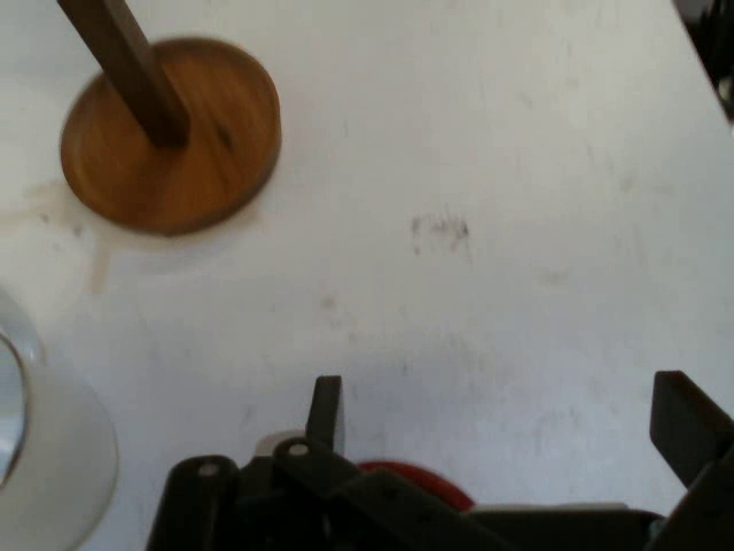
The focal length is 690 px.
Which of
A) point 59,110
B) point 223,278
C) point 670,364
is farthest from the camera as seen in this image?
point 59,110

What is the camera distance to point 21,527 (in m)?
0.314

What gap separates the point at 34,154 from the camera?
0.488 metres

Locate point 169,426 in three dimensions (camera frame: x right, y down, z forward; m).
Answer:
(-0.109, 0.083, 0.384)

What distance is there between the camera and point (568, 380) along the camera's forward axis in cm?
36.0

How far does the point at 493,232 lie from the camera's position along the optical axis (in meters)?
0.404

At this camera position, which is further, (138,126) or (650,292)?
(138,126)

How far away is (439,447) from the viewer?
1.169 ft

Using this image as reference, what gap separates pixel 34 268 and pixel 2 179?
0.082m

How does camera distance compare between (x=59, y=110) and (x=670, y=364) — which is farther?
(x=59, y=110)

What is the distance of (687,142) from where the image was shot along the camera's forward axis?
411mm

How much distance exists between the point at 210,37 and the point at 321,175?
0.155 m

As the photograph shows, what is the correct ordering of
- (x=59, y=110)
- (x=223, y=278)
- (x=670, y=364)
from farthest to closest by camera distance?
(x=59, y=110), (x=223, y=278), (x=670, y=364)

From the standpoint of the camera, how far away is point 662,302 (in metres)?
0.371

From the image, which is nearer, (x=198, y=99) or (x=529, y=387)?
(x=529, y=387)

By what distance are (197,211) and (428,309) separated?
0.156 metres

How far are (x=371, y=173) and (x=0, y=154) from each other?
0.876 ft

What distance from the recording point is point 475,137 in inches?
17.18

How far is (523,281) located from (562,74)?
0.491 feet

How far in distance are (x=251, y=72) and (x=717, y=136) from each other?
29.3 centimetres

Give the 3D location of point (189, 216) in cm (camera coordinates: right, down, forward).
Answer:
(-10.9, -3.6, 42.9)

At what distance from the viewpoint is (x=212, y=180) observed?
1.437ft

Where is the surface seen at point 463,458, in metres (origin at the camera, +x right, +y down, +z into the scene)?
(0.049, 0.093, 0.352)
